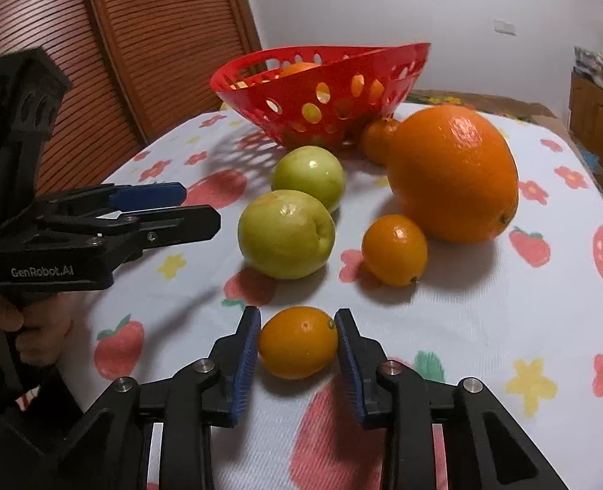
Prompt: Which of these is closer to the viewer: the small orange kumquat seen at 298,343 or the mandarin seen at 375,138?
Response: Looks like the small orange kumquat.

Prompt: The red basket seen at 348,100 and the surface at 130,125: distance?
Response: approx 886 millimeters

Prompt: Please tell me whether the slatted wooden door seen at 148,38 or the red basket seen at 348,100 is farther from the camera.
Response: I'd go with the slatted wooden door.

